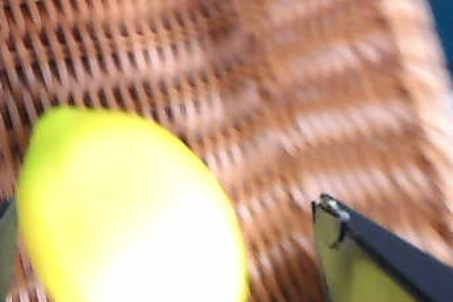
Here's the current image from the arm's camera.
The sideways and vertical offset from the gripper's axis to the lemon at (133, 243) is 0.01 meters to the left and 0.02 meters down.
